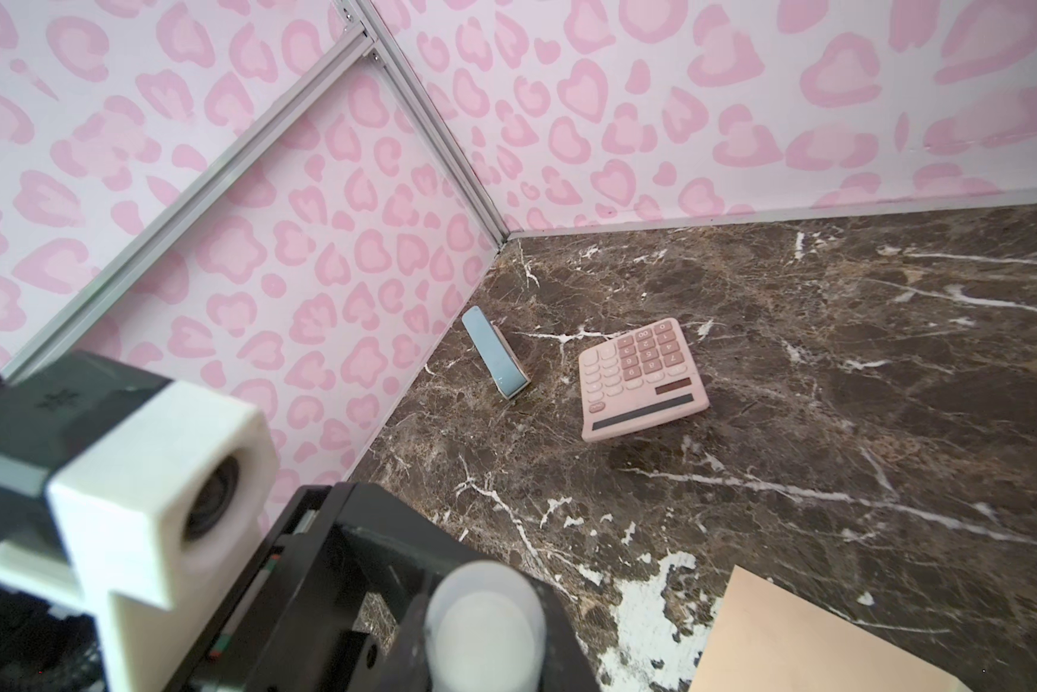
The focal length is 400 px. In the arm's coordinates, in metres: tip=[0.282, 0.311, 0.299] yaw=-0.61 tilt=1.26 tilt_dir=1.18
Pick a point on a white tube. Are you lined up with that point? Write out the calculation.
White tube: pixel (486, 631)
Where the gripper would land, going straight down: (713, 682)
Error right in the picture: about 0.007 m (measured in the arm's xy plane; from this camera angle, the point appears left of the landing spot)
Error up in the picture: about -0.010 m (measured in the arm's xy plane; from this camera angle, the point appears above the landing spot)
Picture right, in the arm's axes = (cos(yaw), sin(yaw)) = (cos(-0.61), sin(-0.61)) = (0.820, -0.573)
Picture up, in the arm's axes = (-sin(yaw), cos(yaw)) = (0.573, 0.820)
Move = error right * picture right + error up * picture up = 0.007 * (0.820, -0.573) + (-0.010) * (0.573, 0.820) = (0.000, -0.012) m
Target = tip + move = (0.282, 0.311) + (0.000, -0.012) = (0.282, 0.299) m
Distance to move = sqrt(0.000^2 + (-0.012)^2) = 0.012 m
Lined up (within 0.02 m)? 0.012 < 0.02, so yes
